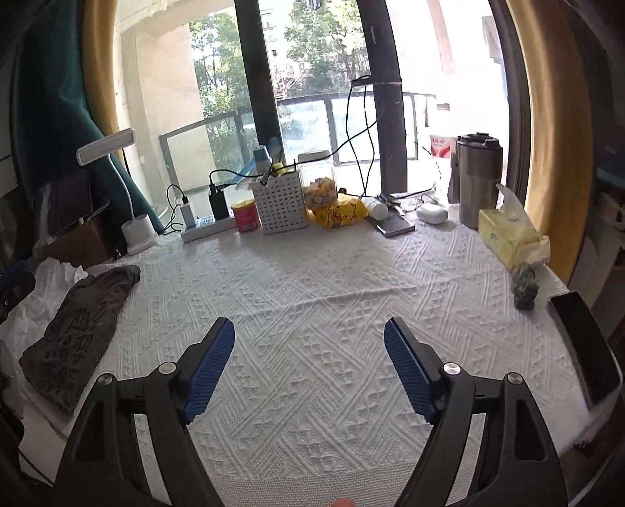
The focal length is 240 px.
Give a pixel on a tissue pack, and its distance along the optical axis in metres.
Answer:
[511,238], 0.254 metres

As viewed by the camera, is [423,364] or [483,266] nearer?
[423,364]

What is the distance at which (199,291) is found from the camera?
0.36 metres

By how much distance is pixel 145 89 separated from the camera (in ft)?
4.45

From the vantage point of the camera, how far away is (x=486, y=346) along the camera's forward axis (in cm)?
18.7

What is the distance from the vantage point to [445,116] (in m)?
0.39

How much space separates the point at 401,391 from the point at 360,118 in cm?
59.8

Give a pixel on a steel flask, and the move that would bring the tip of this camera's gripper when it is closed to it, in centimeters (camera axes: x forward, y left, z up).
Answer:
[479, 179], offset (20.0, -29.6, 16.9)

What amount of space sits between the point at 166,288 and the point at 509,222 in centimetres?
59.3

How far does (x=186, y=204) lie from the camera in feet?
1.76

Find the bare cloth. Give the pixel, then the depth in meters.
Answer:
(313,280), 0.344 meters

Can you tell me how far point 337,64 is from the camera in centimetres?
47.7

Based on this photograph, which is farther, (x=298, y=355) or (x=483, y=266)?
(x=483, y=266)

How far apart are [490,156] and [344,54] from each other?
445 millimetres

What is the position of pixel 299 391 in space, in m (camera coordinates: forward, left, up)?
(0.201, 0.009, -0.129)

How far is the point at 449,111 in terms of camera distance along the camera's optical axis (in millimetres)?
385

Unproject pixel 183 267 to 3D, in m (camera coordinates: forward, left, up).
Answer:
(0.439, 0.254, -0.025)

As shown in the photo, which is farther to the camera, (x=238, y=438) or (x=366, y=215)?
(x=366, y=215)

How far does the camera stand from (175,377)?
0.06 metres

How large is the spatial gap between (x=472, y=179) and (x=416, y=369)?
15.99 inches
